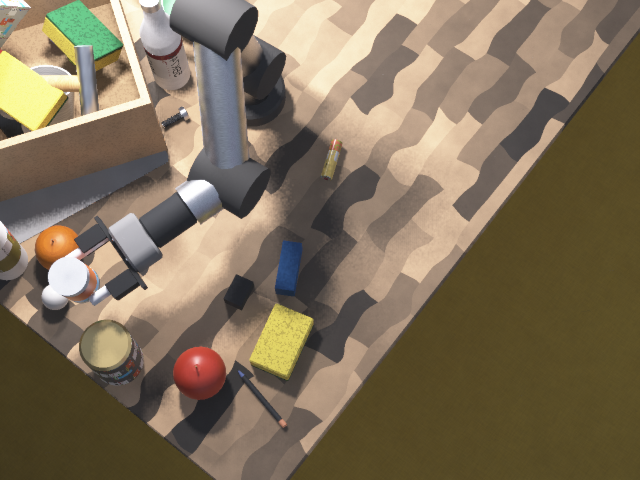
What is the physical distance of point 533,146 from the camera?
1722 mm

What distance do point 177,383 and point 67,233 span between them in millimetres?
286

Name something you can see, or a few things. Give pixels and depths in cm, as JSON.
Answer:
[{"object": "battery", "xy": [331, 160], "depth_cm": 169.9}, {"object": "bottle", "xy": [163, 47], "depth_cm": 163.2}]

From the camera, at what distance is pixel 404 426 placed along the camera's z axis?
93.31 inches

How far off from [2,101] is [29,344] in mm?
970

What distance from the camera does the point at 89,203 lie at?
1.698 metres

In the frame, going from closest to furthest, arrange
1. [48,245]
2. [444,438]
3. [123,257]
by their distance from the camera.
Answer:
[123,257], [48,245], [444,438]

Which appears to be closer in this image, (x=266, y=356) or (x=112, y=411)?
(x=266, y=356)

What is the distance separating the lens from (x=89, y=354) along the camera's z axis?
150.9 centimetres

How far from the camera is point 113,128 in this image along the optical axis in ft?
5.255

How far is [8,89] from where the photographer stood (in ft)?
5.245

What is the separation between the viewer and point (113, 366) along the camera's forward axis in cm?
150.4

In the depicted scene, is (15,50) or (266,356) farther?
(15,50)

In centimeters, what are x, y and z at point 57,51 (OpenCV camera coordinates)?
(-43.2, -31.0, 178.5)

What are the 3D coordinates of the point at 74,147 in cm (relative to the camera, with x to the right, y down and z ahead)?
(-36.6, -13.8, 161.6)

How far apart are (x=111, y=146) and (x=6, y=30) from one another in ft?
0.745

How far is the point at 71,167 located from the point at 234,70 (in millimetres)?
371

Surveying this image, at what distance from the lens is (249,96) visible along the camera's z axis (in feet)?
5.523
